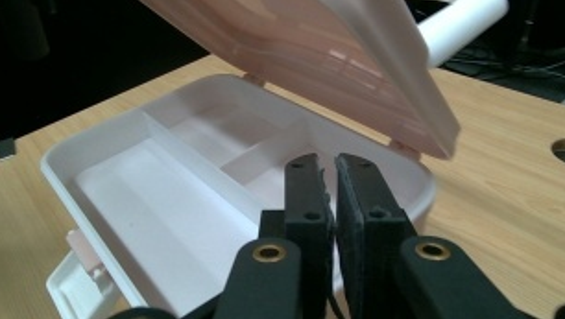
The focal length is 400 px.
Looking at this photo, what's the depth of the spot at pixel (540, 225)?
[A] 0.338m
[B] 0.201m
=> A
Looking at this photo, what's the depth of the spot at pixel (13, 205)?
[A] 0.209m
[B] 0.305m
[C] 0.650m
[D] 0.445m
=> D
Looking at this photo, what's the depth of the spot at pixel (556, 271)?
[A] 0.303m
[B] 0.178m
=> A
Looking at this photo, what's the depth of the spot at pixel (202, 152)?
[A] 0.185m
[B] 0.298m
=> B
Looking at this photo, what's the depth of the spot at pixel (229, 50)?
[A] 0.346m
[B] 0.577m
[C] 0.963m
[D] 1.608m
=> A
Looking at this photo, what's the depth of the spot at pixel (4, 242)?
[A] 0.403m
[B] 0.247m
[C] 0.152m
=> A
